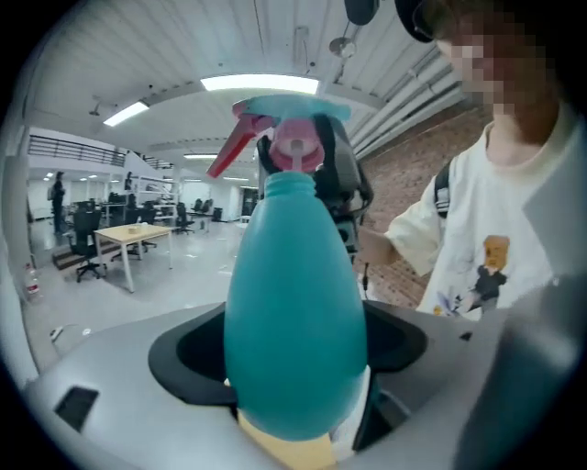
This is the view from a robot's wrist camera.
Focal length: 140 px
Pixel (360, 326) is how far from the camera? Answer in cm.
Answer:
About 6.6 cm from the camera.
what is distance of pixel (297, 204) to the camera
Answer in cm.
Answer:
I'd estimate 7.8 cm.
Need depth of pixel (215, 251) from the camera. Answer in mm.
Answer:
3238 mm or so.
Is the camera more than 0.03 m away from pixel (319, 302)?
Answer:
yes
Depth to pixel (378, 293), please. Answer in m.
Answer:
1.609 m from the camera.
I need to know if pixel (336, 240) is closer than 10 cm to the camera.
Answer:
yes
